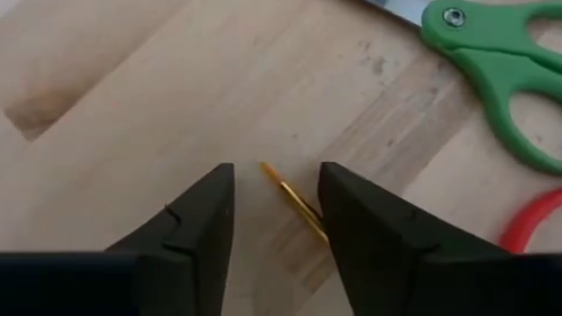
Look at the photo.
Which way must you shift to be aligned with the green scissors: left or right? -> Right.
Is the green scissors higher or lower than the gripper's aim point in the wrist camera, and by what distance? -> 4.1 centimeters up.
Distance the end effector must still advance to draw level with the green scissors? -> 1.1 centimeters.
